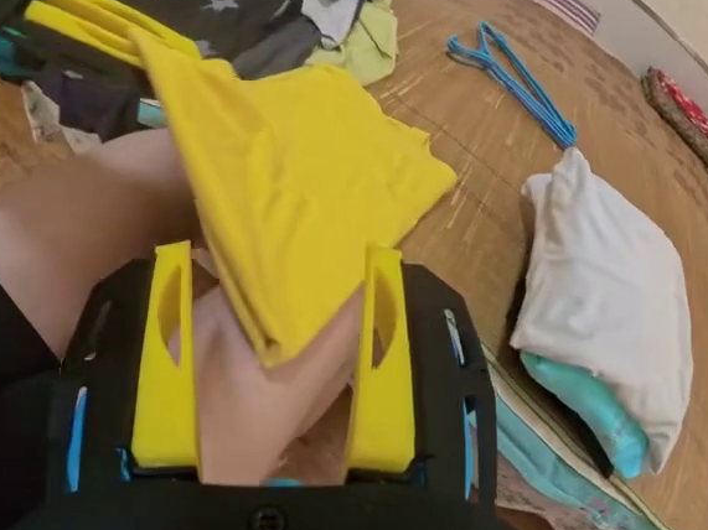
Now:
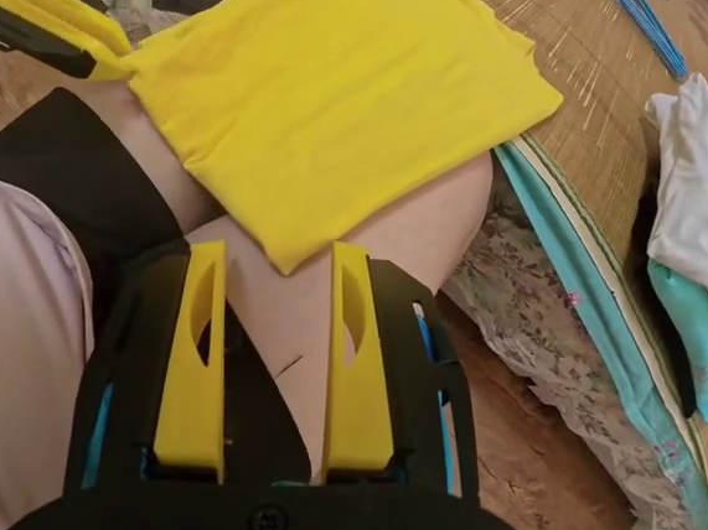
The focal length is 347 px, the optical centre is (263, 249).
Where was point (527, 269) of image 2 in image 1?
hidden
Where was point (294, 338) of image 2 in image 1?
hidden
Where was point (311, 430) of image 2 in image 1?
out of view
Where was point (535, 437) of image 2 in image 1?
hidden
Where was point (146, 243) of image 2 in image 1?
[21, 363]
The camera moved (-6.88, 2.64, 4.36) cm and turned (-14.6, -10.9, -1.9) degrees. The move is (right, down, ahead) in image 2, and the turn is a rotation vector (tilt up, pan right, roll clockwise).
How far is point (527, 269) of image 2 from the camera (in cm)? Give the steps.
In image 1: hidden, so can't triangulate
Depth ≈ 34.2 cm
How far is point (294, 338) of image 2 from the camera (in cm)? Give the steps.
In image 1: hidden, so can't triangulate
Depth ≈ 18.1 cm
